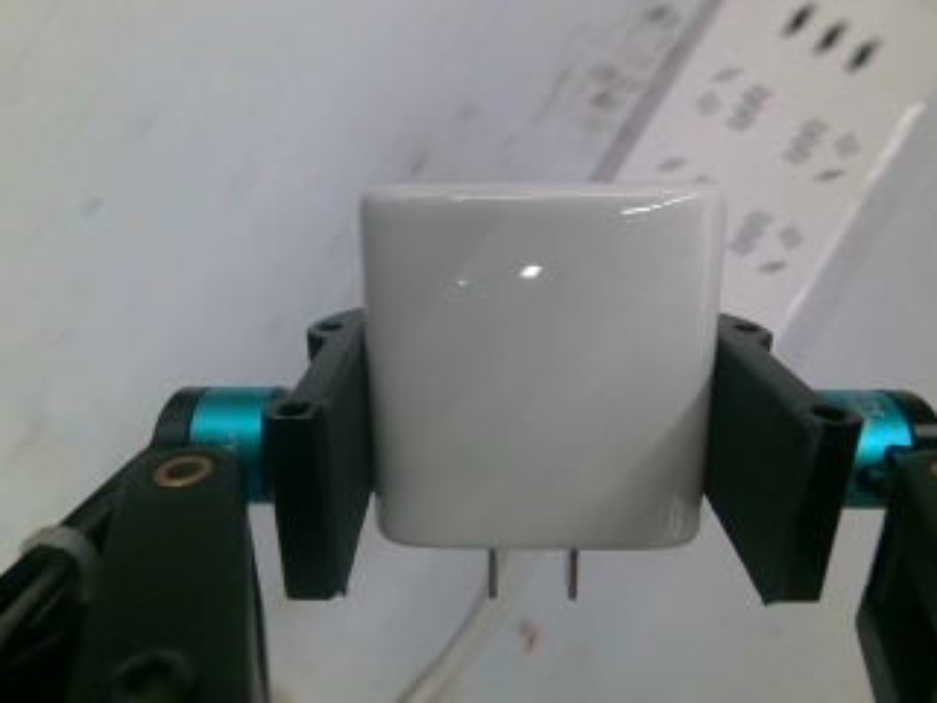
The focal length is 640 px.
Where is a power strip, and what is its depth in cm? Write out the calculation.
Position in the image: (809, 77)
Edge pixels: (686, 67), (871, 184)
Size in the image = √((871 - 686)² + (184 - 67)²) = 219 px
Actual size ≈ 8.6 cm
Depth = focal length × actual size / size in the image = 640 × 8.6 / 219 = 25.1 cm
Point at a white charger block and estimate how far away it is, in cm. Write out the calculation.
Position in the image: (546, 285)
Edge pixels: (543, 186), (543, 546)
Size in the image = 546 - 186 = 360 px
Actual size ≈ 5.4 cm
Depth = focal length × actual size / size in the image = 640 × 5.4 / 360 = 9.6 cm
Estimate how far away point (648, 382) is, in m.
0.091
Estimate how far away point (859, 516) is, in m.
0.262
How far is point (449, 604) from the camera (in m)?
0.268
